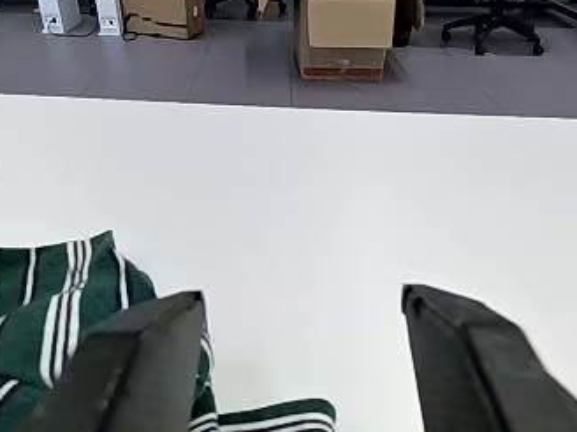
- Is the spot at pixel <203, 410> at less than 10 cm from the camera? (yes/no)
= no
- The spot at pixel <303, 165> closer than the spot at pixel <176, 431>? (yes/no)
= no
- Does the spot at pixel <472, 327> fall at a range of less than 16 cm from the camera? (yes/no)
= yes
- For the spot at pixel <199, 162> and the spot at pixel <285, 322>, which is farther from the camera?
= spot at pixel <199, 162>
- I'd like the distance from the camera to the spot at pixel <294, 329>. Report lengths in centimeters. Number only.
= 22.8
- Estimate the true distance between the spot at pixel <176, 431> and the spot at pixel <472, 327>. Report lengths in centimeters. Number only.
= 4.8
